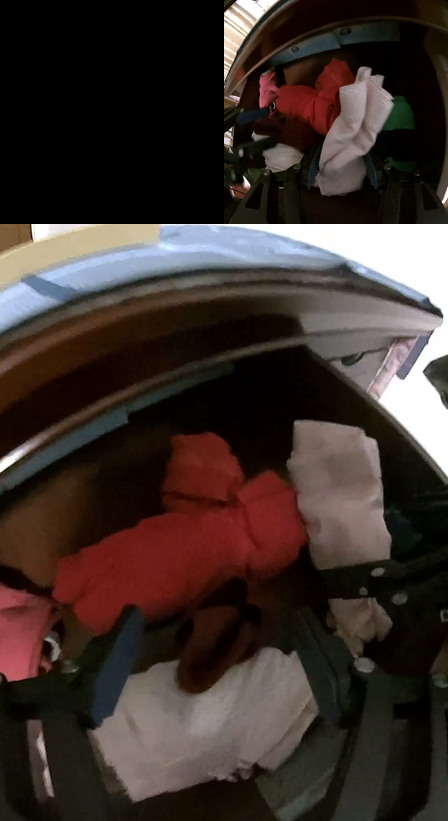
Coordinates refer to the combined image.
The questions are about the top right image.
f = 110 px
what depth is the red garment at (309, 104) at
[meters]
0.132m

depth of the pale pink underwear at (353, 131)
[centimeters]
7.5cm

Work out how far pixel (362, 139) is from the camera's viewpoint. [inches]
3.0in

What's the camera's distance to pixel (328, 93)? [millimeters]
127mm

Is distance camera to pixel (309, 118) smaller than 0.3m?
yes

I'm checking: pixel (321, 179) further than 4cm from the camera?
yes

